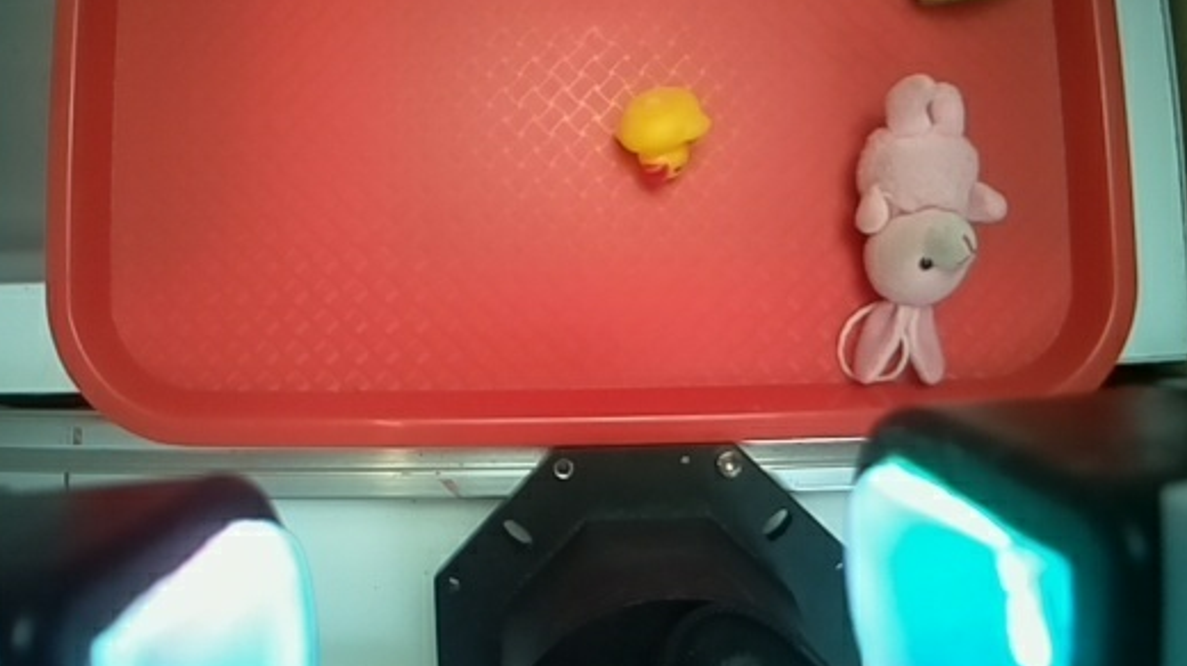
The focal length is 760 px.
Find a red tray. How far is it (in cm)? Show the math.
Location: (352, 393)
Endpoints: (55, 71), (1117, 71)
Apparent size = 1117 - 55 = 1062 px
Actual size: about 40.9 cm
Distance = focal length * actual size / apparent size = 760 * 40.9 / 1062 = 29.3 cm
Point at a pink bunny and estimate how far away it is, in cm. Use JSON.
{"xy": [918, 217], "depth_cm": 26.1}
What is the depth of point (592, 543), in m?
0.253
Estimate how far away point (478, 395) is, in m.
0.284
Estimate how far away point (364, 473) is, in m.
0.284
